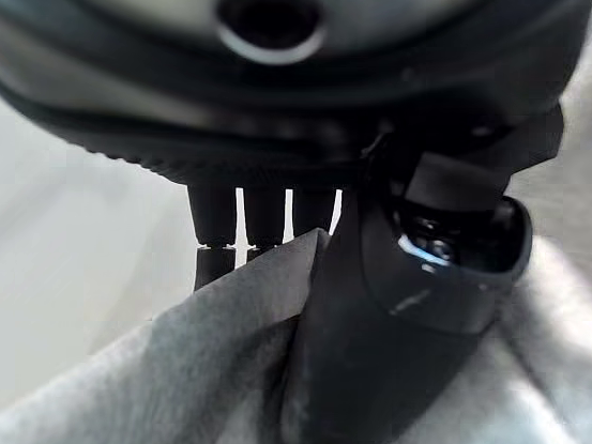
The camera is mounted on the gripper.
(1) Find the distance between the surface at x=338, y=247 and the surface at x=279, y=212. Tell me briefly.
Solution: Close to 7.1 cm.
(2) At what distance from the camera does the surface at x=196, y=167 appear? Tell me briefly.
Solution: Looks like 7.7 cm.
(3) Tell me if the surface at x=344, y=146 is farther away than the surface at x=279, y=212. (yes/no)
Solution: no
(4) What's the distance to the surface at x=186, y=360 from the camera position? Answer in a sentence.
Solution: Its depth is about 6.9 cm.
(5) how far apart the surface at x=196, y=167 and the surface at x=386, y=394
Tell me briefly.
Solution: 6.8 cm
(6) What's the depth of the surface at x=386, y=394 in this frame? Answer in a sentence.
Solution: That's 7.1 cm.
